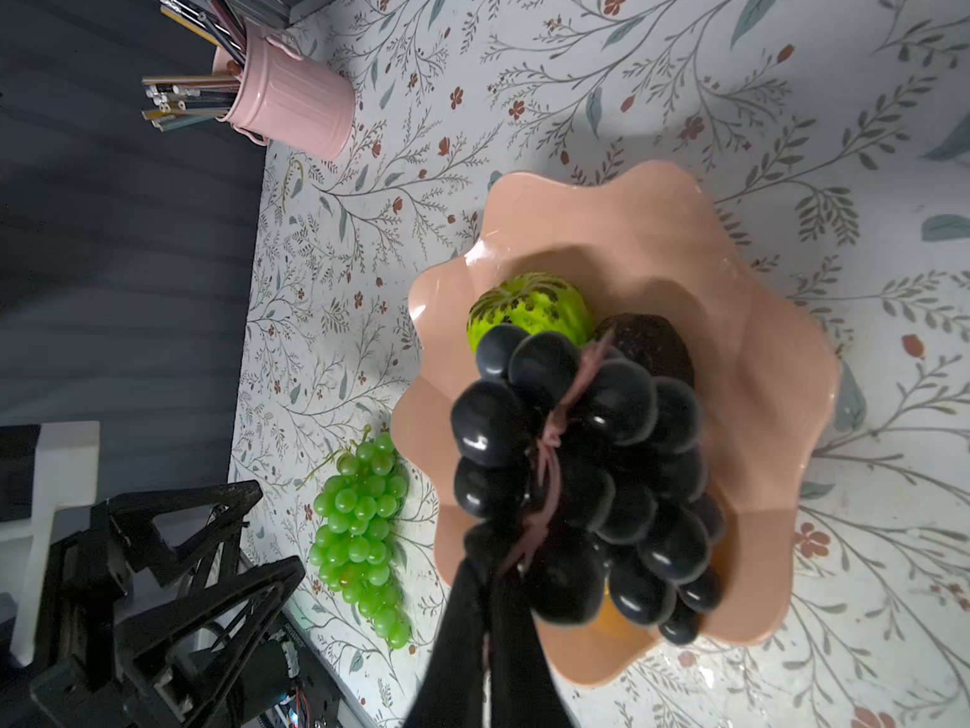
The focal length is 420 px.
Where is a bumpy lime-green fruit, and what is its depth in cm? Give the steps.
Position in the image: (534, 301)
Endpoints: (469, 313), (586, 306)
Span in the image = sqrt((586 - 469)**2 + (313 - 306)**2) = 117 px
Real span ~ 6.6 cm
Distance from the camera = focal length * real span / span in the image = 420 * 6.6 / 117 = 23.7 cm
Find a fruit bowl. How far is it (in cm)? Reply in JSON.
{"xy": [631, 238], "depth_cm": 23.2}
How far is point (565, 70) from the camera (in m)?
0.30
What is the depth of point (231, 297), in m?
0.67
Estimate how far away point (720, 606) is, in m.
0.18
